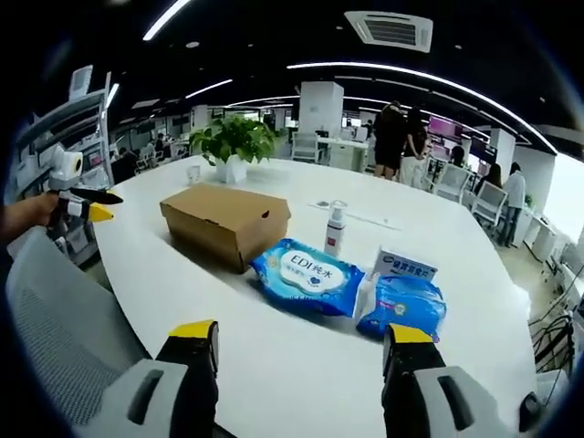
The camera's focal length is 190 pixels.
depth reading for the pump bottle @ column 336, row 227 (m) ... 0.33
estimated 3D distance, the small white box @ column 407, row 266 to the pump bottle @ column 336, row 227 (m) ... 0.15
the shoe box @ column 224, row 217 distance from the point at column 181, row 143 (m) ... 5.71
